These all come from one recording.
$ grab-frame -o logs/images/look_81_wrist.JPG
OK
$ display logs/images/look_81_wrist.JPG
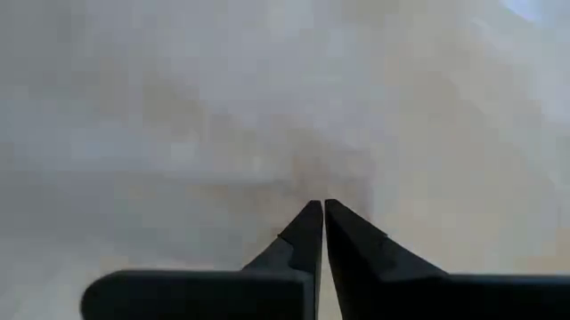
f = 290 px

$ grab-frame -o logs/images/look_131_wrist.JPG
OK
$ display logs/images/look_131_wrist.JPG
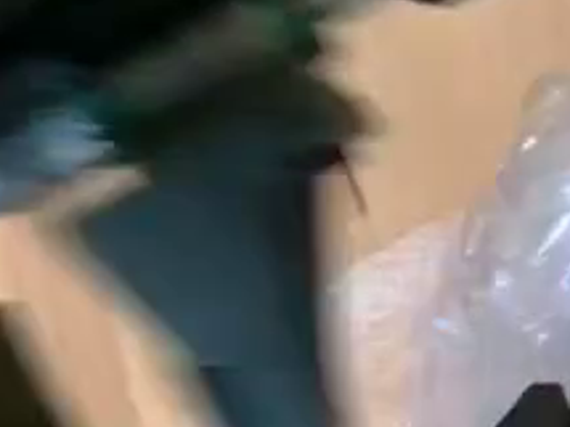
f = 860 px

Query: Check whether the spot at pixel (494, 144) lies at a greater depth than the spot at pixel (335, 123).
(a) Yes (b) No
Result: a
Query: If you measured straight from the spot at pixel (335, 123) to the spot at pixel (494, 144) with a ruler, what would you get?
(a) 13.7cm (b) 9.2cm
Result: a
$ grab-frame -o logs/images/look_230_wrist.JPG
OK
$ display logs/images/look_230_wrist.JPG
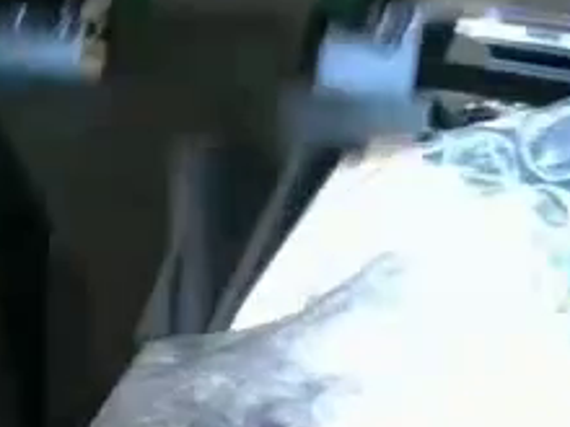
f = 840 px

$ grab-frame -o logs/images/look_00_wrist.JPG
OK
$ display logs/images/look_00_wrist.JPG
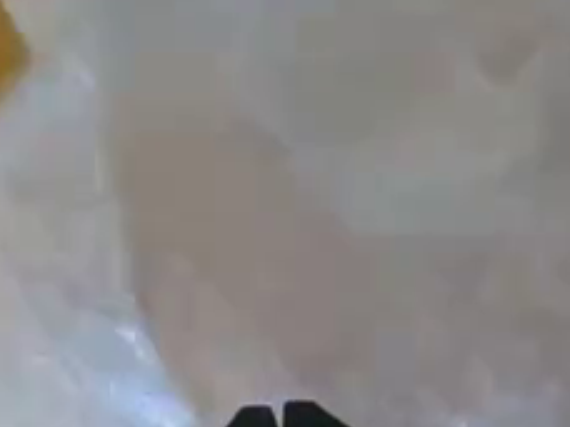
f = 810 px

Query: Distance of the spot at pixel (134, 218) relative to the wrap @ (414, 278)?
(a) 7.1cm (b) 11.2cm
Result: b
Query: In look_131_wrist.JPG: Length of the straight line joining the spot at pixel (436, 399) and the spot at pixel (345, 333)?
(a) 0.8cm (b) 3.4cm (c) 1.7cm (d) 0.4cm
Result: b
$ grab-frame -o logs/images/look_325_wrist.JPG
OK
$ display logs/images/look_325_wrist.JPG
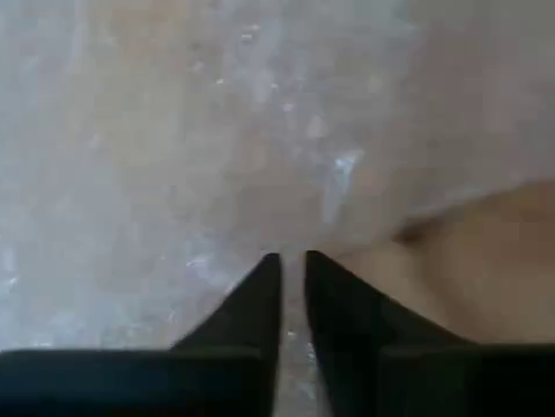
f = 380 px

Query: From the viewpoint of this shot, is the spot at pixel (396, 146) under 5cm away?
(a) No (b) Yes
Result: a
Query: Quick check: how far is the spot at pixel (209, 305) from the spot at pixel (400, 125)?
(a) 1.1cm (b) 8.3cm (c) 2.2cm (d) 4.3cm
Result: b
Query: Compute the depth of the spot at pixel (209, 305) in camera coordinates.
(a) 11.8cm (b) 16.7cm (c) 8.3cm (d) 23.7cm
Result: a
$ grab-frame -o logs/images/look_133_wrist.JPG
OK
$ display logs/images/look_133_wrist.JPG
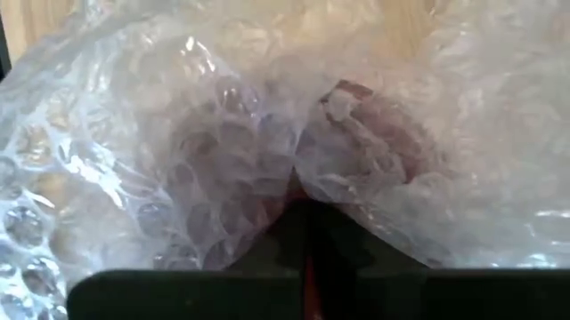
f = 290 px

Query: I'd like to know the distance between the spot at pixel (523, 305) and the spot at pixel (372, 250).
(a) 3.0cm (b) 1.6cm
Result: a
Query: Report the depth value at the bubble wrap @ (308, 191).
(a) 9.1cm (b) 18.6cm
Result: a
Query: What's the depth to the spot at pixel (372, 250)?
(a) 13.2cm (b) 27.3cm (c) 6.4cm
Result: c
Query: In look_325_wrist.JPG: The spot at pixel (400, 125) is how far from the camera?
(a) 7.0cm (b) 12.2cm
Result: b
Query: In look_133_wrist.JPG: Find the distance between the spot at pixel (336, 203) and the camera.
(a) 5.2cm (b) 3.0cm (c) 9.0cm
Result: c
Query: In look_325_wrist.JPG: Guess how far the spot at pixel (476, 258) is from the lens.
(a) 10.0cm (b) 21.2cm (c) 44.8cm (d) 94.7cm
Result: a
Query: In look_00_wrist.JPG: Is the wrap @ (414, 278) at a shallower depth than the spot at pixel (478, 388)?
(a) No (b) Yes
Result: a
